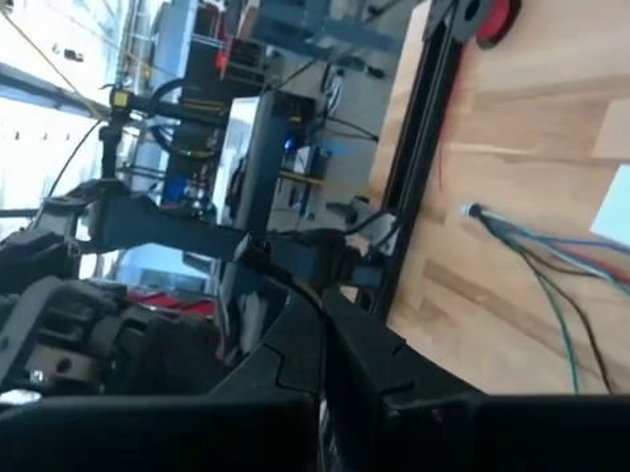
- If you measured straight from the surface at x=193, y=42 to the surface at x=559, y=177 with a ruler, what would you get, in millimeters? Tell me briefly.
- Roughly 4630 millimeters.
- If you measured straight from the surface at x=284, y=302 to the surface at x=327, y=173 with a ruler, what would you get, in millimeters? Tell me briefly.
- Roughly 2796 millimeters.
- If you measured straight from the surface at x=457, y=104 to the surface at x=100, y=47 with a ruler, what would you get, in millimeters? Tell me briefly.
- Roughly 4559 millimeters.
